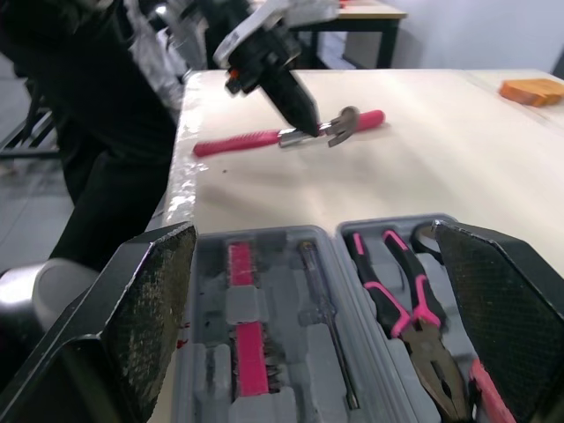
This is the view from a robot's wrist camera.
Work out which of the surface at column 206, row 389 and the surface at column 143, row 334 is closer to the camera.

surface at column 143, row 334

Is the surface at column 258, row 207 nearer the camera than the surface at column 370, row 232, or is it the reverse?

surface at column 370, row 232

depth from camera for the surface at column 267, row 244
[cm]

29.5

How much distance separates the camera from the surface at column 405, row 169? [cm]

40.7

